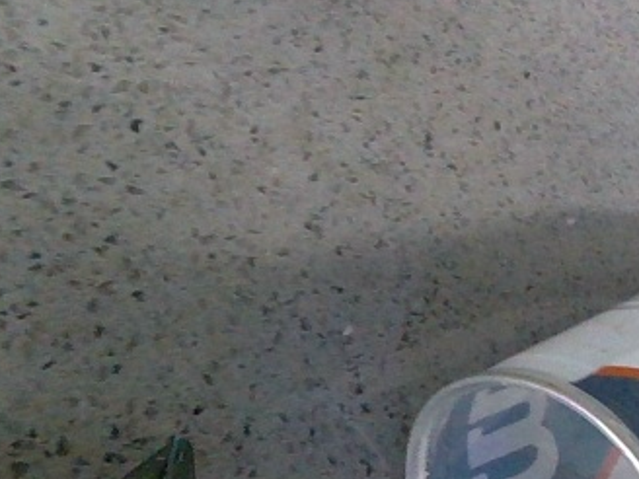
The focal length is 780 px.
From the camera's viewpoint, the closer of point (415, 277) and point (63, 34) is point (63, 34).
From where the picture was taken, point (295, 254) is about 18.4 centimetres away.
The distance from the camera to point (577, 211) is 24.8 centimetres.
Point (267, 368) and point (577, 211) sit about 12.8 centimetres from each other.
In camera coordinates, point (207, 127) has a depth of 18.0 centimetres.
Point (267, 368) appears at a camera distance of 17.3 centimetres.
Point (291, 400) appears at a camera distance of 17.4 centimetres.
